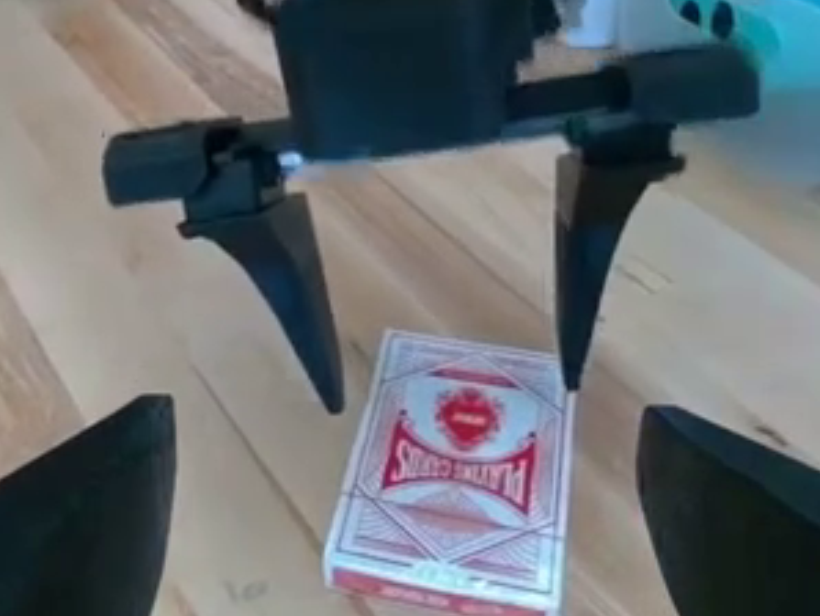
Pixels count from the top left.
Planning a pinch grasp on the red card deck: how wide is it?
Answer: 2.6 in
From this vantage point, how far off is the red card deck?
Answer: 10.3 in
